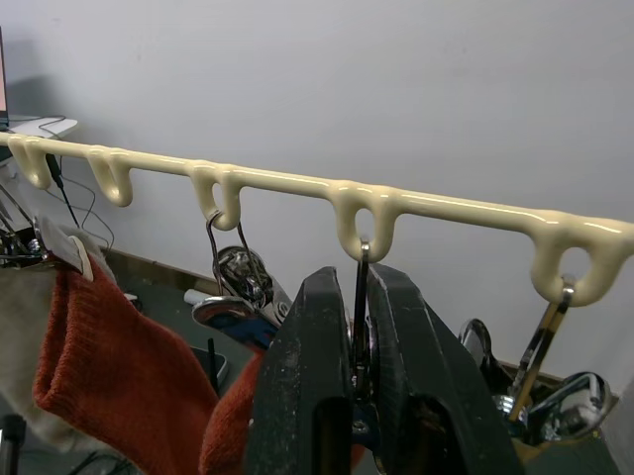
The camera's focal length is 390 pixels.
Would you say the spot at (373, 196) or the spot at (292, 360) is farther from the camera?
=> spot at (373, 196)
Quick one: depth of the spot at (547, 252) (centimetres)? Round it. Leave out the unit.
=> 9
Compute the depth of the spot at (492, 224) in camera coordinates. Report lengths in centimetres. Round it. Leave out the unit.
=> 10
Between the spot at (373, 196) and the spot at (453, 56), how far is it (centimetres)? Round it. Leave out the unit.
=> 69
